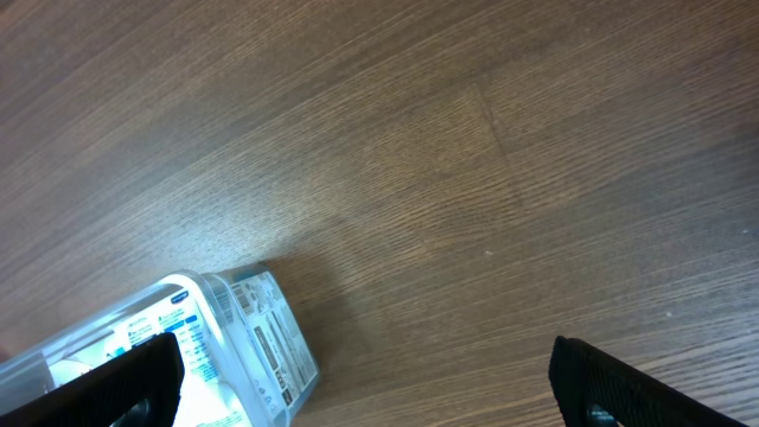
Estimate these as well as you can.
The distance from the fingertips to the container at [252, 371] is 17.4 cm.
